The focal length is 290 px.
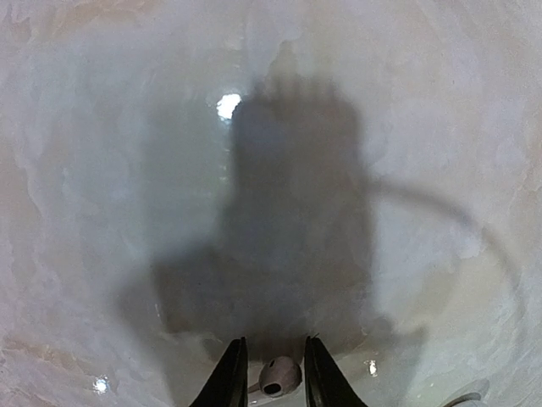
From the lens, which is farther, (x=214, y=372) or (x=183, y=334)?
(x=183, y=334)

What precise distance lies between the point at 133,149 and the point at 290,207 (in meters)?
0.049

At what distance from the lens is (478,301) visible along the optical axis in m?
0.096

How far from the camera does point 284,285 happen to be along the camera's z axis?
8.9cm

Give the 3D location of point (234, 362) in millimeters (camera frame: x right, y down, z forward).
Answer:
(-11, 47, 76)

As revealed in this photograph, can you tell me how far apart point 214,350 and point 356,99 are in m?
0.096

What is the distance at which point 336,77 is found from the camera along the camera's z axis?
2.95 inches

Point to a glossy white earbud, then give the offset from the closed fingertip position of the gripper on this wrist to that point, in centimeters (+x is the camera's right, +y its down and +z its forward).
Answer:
(279, 375), offset (0.1, 0.3, -1.1)

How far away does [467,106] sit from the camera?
78mm

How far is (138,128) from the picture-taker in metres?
0.076

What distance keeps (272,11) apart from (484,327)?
5.99 inches

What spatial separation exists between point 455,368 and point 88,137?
7.07 inches

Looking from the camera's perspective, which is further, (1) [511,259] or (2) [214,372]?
(1) [511,259]

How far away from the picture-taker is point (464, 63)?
0.074 metres

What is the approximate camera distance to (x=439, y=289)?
0.093 m

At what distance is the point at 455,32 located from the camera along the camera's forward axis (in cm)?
7.2

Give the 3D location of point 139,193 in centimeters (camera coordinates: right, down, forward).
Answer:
(-4.0, -0.3, 8.0)

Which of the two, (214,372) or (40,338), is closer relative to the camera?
(214,372)
